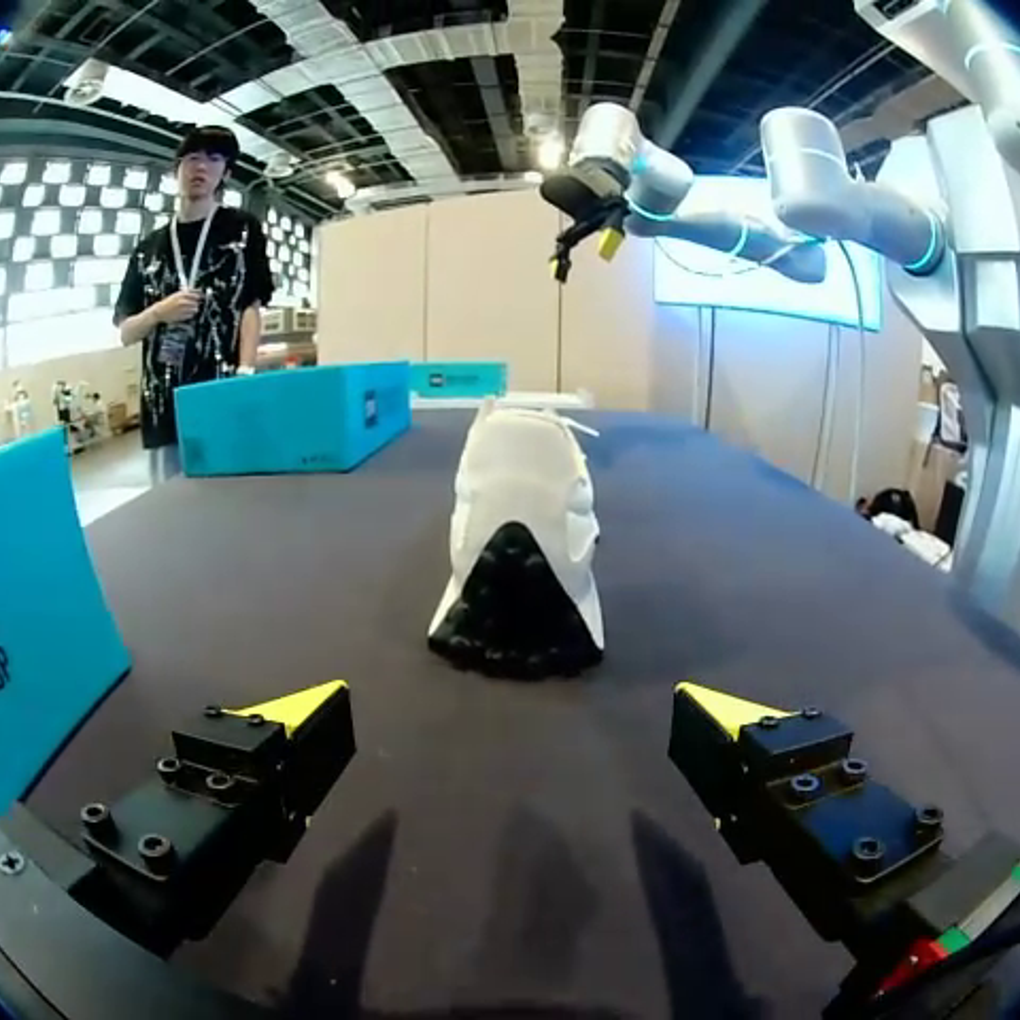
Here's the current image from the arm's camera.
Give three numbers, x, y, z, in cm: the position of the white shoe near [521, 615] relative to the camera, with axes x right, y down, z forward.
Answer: [0.3, 4.2, 19.9]
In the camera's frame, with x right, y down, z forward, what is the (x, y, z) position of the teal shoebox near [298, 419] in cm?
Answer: [-28.5, -13.3, 53.6]
